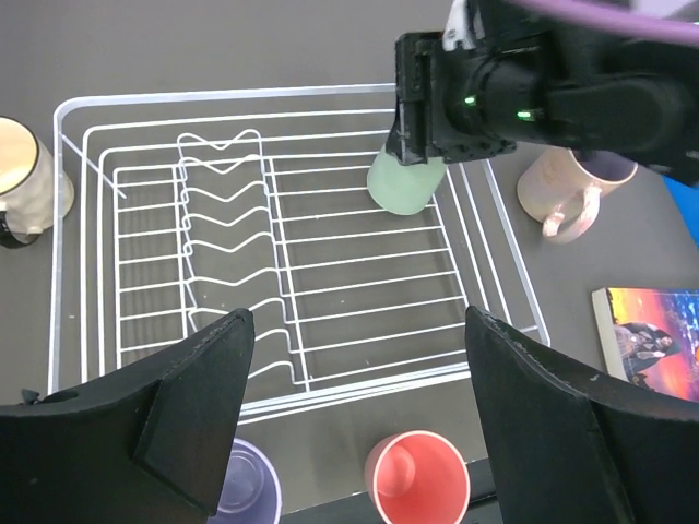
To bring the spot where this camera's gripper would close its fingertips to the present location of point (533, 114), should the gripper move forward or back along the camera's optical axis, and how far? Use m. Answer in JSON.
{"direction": "forward", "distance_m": 0.086}

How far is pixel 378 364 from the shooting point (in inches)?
18.06

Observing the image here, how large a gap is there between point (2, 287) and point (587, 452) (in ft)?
1.73

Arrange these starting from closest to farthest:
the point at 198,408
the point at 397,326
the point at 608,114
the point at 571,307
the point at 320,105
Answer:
the point at 198,408
the point at 608,114
the point at 397,326
the point at 571,307
the point at 320,105

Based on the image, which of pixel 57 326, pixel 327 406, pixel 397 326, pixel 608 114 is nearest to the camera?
pixel 608 114

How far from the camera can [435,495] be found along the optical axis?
0.37 metres

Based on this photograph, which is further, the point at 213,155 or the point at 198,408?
the point at 213,155

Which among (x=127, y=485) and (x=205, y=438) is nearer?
(x=127, y=485)

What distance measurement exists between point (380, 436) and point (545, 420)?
15.05 inches

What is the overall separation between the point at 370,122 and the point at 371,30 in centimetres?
16.7

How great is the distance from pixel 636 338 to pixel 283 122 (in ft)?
1.64

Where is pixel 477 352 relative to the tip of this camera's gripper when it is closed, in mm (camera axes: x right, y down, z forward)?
(37, 9, -16)

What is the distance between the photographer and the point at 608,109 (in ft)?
0.64

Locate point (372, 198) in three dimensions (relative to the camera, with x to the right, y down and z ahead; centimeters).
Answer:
(2.2, -7.9, 52.3)

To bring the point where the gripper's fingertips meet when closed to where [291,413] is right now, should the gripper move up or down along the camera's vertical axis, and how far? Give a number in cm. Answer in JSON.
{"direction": "down", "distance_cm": 13.0}

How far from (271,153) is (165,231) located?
0.512ft

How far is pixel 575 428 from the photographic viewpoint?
72 mm

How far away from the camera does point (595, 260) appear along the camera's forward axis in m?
0.55

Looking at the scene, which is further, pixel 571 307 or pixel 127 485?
pixel 571 307

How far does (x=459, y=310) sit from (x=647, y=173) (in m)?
0.38

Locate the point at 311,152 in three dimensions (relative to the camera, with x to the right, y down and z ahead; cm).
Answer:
(-5.4, -13.8, 53.2)

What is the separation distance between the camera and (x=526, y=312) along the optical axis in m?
0.51

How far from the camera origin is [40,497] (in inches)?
2.24

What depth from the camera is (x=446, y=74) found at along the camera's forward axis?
1.034 feet

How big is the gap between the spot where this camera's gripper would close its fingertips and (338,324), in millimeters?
320

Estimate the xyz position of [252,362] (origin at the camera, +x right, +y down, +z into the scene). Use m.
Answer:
(-0.105, 0.103, 0.439)

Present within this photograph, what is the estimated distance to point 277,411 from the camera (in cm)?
42.7
